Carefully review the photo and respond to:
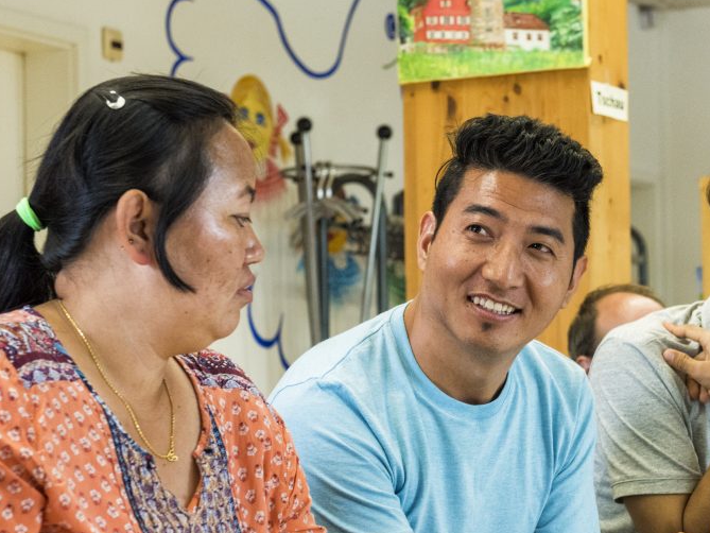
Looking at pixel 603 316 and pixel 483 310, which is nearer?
pixel 483 310

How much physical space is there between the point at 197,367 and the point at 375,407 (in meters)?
0.34

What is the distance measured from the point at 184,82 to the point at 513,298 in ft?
1.88

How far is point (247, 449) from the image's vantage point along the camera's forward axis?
1686 mm

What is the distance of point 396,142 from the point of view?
6546 millimetres

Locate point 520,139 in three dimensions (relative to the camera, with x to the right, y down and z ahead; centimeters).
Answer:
(22, -17, 210)

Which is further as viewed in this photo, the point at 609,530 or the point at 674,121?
the point at 674,121

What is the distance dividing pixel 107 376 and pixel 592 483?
2.95 feet

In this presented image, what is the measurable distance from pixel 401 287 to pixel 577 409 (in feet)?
13.0

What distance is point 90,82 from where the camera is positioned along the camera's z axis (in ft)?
17.1

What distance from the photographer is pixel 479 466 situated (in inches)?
81.7

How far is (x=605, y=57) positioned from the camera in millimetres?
3739

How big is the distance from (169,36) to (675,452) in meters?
3.44

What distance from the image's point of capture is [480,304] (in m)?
2.04

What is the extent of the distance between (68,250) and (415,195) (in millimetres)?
2290

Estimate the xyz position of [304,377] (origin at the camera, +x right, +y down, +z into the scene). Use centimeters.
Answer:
(-6, 14, 206)

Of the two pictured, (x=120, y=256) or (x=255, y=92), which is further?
(x=255, y=92)

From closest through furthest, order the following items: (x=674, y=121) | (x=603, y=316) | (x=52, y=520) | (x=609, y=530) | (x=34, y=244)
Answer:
(x=52, y=520) → (x=34, y=244) → (x=609, y=530) → (x=603, y=316) → (x=674, y=121)

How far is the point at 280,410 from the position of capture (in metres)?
2.02

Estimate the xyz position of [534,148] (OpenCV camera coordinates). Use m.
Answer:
(0.23, -0.15, 2.09)

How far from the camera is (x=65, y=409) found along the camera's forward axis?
1462mm

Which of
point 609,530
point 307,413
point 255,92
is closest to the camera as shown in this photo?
point 307,413

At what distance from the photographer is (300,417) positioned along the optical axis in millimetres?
1977
